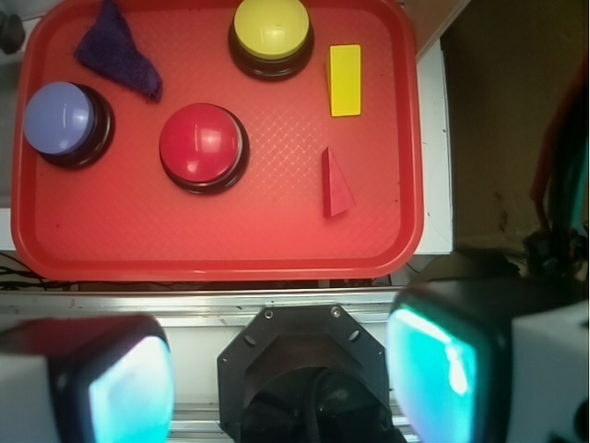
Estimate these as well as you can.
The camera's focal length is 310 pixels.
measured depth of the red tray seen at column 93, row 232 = 30.2 cm
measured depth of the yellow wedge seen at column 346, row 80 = 29.6 cm
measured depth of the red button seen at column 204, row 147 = 27.8 cm
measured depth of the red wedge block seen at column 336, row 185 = 28.0 cm
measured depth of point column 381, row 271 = 29.7 cm
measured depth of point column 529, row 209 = 28.6 cm
